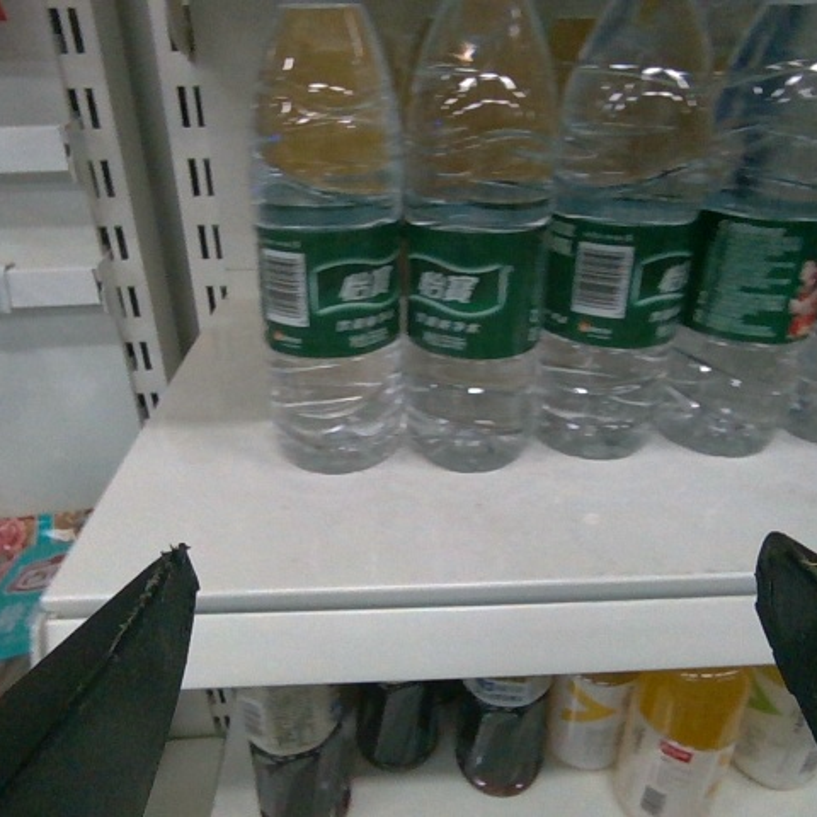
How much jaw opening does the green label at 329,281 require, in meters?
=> 0.057 meters
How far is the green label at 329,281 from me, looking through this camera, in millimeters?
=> 275 millimeters
